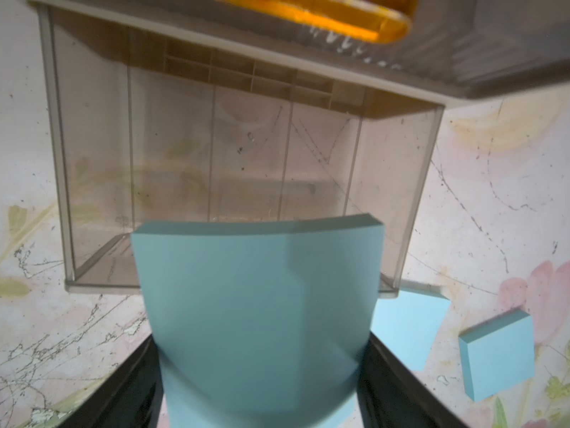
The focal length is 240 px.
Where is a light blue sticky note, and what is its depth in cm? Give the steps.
Pixel: (496, 346)
Edge pixels: (463, 370), (533, 339)
Size in the image = √((533 − 463)² + (370 − 339)²) = 77 px
Physical size ≈ 8.1 cm
Depth = focal length × physical size / size in the image = 240 × 8.1 / 77 = 25.2 cm
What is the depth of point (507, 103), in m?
0.21
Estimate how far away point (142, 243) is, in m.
0.07
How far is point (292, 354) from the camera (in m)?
0.07
